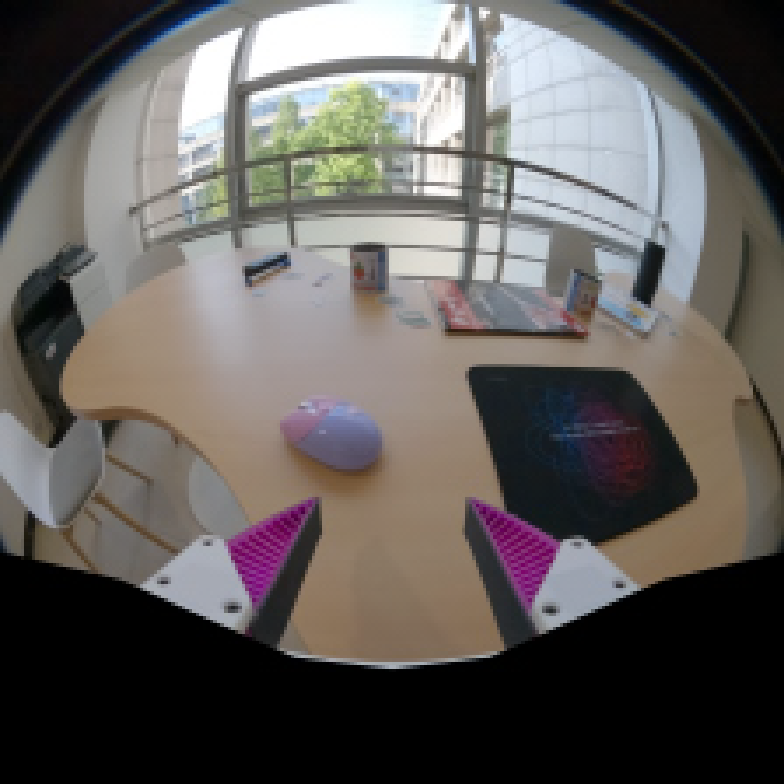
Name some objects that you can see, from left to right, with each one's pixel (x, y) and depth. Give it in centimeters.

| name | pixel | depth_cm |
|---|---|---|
| purple computer mouse | [330, 432] | 25.9 |
| mug | [369, 264] | 51.4 |
| red and black book | [463, 306] | 50.8 |
| white chair | [568, 246] | 125.7 |
| black mouse pad | [586, 453] | 27.6 |

